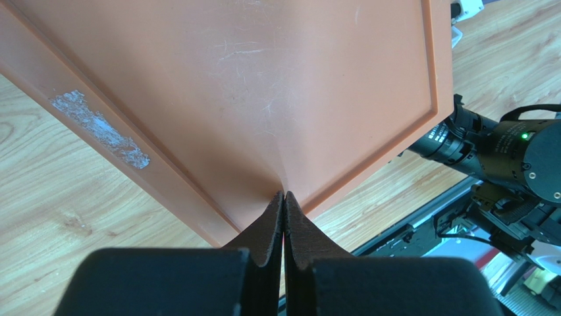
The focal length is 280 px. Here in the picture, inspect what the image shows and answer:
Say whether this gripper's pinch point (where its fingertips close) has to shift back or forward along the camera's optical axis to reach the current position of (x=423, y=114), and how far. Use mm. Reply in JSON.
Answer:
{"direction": "forward", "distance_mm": 22}

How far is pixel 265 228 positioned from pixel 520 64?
1.765 ft

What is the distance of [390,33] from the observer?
0.426 feet

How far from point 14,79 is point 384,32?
0.135 meters

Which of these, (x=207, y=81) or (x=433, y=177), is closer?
(x=207, y=81)

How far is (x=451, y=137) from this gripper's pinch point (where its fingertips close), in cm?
18.3

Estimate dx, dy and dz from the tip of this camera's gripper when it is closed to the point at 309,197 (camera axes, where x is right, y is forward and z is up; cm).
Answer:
(1.5, 0.9, -0.2)

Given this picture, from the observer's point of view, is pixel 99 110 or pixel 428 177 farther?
pixel 428 177

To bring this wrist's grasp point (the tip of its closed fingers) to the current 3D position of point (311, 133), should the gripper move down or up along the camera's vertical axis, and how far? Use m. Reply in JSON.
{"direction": "up", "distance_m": 0.032}

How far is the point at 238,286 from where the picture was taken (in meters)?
0.032

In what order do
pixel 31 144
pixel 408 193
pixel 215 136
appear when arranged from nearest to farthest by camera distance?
pixel 215 136
pixel 31 144
pixel 408 193

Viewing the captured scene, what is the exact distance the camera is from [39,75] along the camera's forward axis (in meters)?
0.079

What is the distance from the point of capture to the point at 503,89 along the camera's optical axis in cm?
45.2

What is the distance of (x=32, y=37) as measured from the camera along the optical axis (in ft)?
0.247

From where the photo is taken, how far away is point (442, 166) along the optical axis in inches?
18.95

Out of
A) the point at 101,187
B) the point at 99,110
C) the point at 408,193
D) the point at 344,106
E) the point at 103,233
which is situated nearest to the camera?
the point at 99,110

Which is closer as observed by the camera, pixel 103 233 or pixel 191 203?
pixel 191 203

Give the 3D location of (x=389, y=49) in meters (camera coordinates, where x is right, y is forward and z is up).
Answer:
(0.050, 0.134, 0.053)

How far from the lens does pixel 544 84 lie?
0.501 metres

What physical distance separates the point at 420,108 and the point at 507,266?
37.21 inches

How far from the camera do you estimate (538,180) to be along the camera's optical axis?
193 mm

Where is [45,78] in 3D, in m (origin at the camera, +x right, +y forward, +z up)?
(-0.068, 0.080, 0.024)

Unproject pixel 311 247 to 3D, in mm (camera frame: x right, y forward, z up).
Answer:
(7, 80, -24)

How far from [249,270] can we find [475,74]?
18.81 inches

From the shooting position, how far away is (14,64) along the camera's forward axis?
76 mm

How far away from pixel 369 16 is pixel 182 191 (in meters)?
0.108
